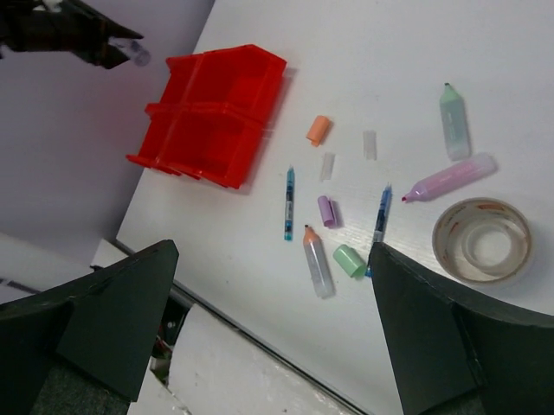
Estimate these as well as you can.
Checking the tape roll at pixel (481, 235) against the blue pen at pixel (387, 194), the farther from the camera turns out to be the blue pen.
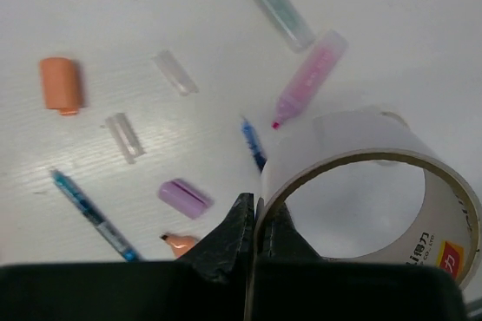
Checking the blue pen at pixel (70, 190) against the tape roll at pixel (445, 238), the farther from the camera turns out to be the blue pen.
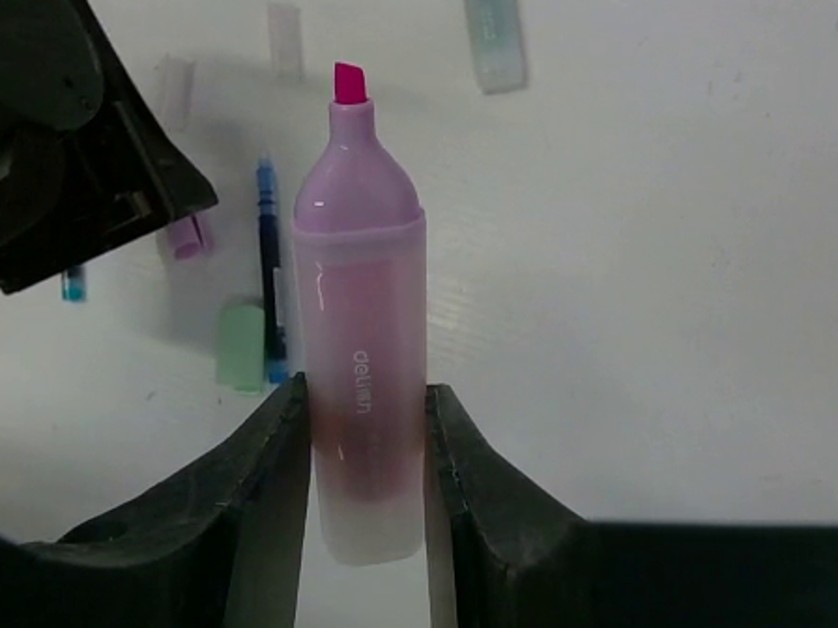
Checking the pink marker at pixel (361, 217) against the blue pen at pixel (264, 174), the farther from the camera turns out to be the blue pen.
